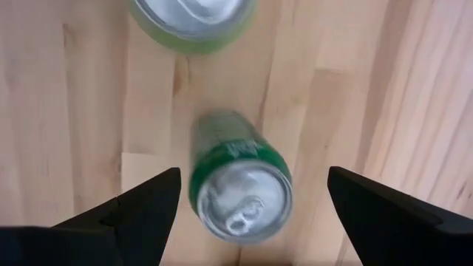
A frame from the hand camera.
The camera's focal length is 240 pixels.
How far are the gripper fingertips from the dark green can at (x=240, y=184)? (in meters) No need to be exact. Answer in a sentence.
The dark green can at (x=240, y=184) lies roughly 0.02 metres from the fingertips.
